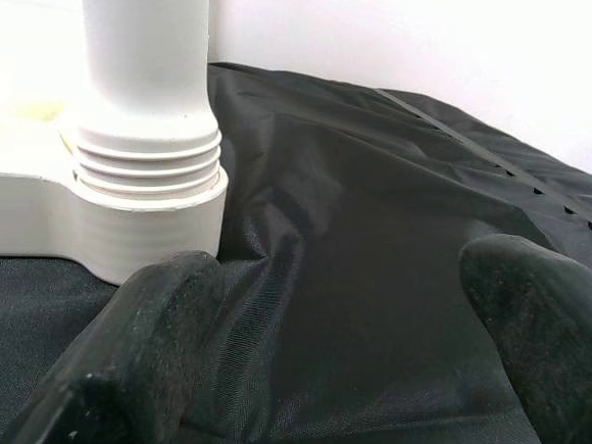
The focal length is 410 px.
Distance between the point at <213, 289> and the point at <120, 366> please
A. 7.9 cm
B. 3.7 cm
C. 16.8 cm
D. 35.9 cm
B
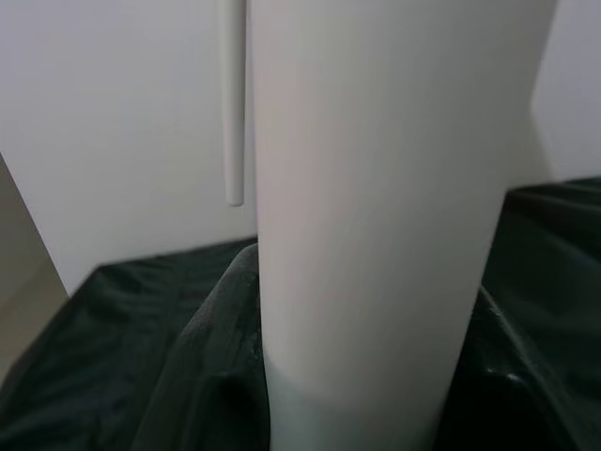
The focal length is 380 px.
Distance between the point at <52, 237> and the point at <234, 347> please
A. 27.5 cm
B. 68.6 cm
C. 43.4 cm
B
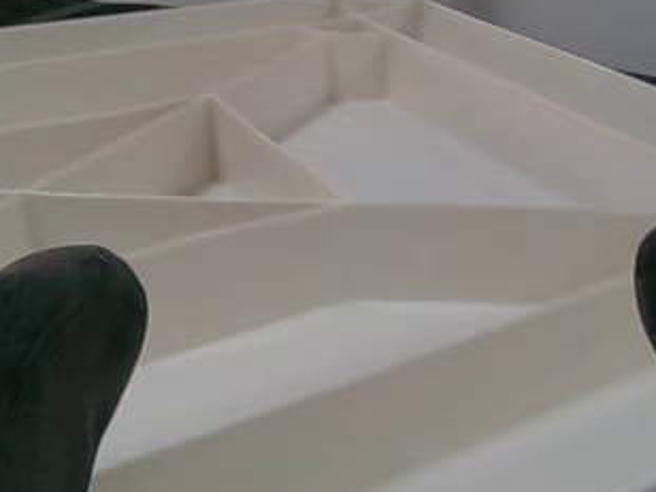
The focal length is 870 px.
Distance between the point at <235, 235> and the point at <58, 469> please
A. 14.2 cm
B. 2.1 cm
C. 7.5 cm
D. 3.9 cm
A
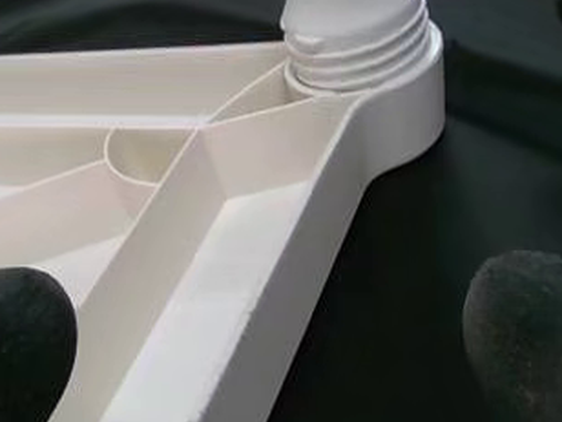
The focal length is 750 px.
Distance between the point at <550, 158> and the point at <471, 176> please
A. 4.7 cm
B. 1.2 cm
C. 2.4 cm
C
